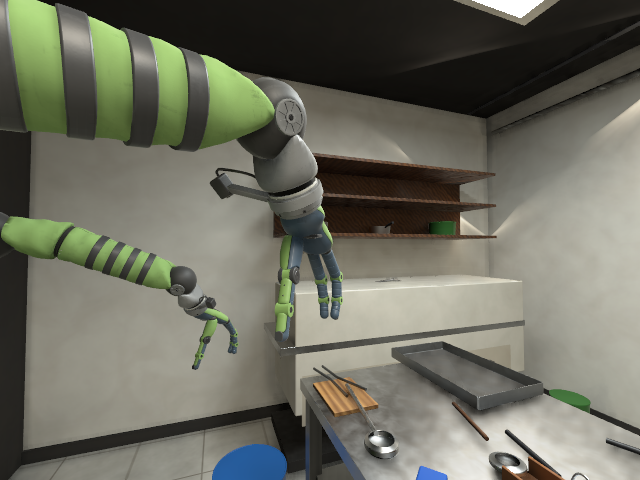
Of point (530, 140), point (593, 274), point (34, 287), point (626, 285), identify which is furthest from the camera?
point (530, 140)

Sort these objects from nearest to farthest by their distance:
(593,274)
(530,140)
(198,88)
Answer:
(198,88)
(593,274)
(530,140)

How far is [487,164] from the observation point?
11.384 feet

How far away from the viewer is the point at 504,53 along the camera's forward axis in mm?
2324

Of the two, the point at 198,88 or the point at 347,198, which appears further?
the point at 347,198

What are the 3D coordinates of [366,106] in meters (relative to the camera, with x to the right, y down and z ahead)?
(0.469, -1.346, 2.952)

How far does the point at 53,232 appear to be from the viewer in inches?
24.02

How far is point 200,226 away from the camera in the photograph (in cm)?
240.1

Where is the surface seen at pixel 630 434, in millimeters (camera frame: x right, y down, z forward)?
(1009, 632, 951)

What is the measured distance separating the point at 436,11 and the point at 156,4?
5.888 ft

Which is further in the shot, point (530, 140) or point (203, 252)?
point (530, 140)

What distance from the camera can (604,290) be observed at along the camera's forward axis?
7.927 feet

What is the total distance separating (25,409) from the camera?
1999 mm

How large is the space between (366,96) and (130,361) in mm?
3125

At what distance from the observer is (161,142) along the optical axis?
23.7cm

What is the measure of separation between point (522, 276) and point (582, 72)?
1.927 metres

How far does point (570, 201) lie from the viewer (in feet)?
8.704

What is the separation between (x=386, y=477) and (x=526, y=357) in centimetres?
303.0

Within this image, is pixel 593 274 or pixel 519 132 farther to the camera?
pixel 519 132

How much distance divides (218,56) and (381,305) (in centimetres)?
232.5

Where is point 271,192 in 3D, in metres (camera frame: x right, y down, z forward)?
(-0.054, -0.053, 0.329)

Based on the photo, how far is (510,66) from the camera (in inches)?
98.04

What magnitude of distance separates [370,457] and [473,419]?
1.440ft
